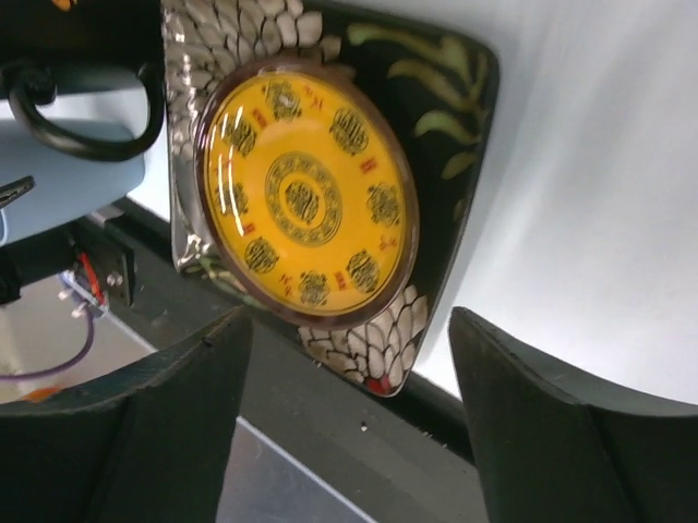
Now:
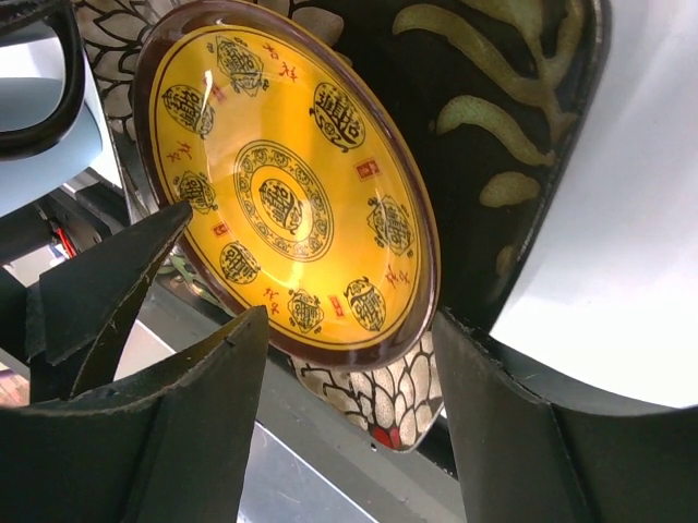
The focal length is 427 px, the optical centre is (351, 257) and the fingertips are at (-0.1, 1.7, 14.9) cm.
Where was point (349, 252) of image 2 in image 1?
[352, 232]
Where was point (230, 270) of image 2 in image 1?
[252, 263]
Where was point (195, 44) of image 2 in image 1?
[252, 88]
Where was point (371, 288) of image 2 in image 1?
[368, 258]
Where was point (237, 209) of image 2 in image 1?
[264, 210]
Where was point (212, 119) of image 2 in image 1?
[254, 140]
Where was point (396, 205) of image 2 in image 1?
[388, 188]
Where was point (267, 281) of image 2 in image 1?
[283, 268]
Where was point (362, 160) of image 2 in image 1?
[365, 160]
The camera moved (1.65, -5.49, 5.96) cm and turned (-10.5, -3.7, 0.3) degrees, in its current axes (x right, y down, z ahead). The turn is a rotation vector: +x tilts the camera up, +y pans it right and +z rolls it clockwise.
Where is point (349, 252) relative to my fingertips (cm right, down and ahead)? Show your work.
In image 1: (352, 232)
Lens distortion: small
Without the rotation = (352, 232) rotated by (10.5, 3.7, -0.3) degrees = (380, 151)
Parallax in y = 151 - 252 = -101 px
Pixels from centre = 151 - 257 = -106 px
Depth = (focal length * move down - pixels from centre * move ahead) / parallax = (427 * (-5.49) - (-106) * 5.96) / (-101) = (-2344.23 - (-631.76)) / (-101) = -1712.47 / (-101) = 17.0 cm
Right of the camera = (x - centre x) * depth / focal length = (349 - 351) * 17.0 / 427 = -0.1 cm
Down from the camera = (y - centre y) * depth / focal length = (252 - 257) * 17.0 / 427 = -0.2 cm
From the fingertips = (right, down, depth) - fingertips = (-0.1, -0.2, 17.0) - (-0.1, 1.7, 14.9) = (0.0, -1.9, 2.1) cm
Would closing now pinch that exact spot? no
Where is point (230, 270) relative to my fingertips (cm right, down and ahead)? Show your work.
In image 1: (252, 263)
Lens distortion: small
Without the rotation = (252, 263) rotated by (10.5, 3.7, -0.3) degrees = (279, 185)
Parallax in y = 185 - 270 = -85 px
Pixels from centre = 185 - 257 = -72 px
Depth = (focal length * move down - pixels from centre * move ahead) / parallax = (427 * (-5.49) - (-72) * 5.96) / (-85) = (-2344.23 - (-429.12)) / (-85) = -1915.11 / (-85) = 22.5 cm
Right of the camera = (x - centre x) * depth / focal length = (230 - 351) * 22.5 / 427 = -6.4 cm
Down from the camera = (y - centre y) * depth / focal length = (270 - 257) * 22.5 / 427 = 0.7 cm
From the fingertips = (right, down, depth) - fingertips = (-6.4, 0.7, 22.5) - (-0.1, 1.7, 14.9) = (-6.3, -1.0, 7.6) cm
Would closing now pinch that exact spot? no
